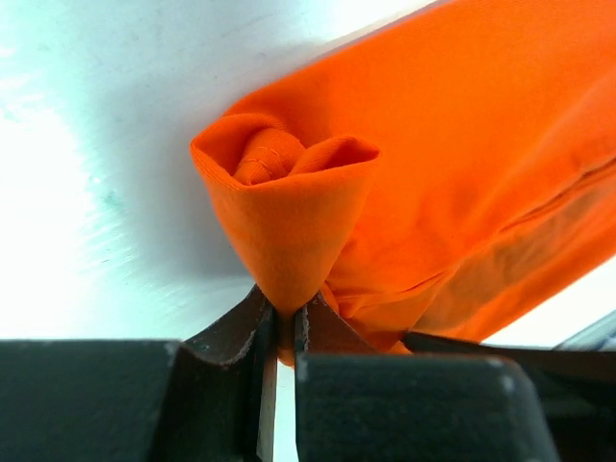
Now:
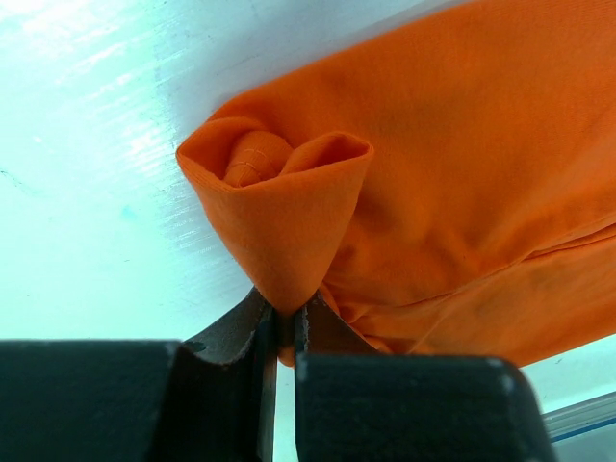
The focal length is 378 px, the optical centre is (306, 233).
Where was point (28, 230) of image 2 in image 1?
out of view
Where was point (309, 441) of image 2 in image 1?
on the gripper
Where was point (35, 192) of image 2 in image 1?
out of view
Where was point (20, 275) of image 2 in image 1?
out of view
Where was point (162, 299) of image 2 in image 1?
[140, 306]
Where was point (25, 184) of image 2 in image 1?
out of view
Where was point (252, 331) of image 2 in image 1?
on the gripper
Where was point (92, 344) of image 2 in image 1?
on the gripper
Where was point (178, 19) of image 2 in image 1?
out of view
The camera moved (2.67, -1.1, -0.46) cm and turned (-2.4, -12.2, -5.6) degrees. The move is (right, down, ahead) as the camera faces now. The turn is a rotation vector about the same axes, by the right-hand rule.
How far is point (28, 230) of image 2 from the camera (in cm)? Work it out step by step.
Same point in image 1: out of view, so can't triangulate
Estimated depth ≈ 12.1 cm
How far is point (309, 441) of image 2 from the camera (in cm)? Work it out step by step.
Same point in image 1: it moves with the camera, so can't triangulate
Estimated depth ≈ 3.0 cm
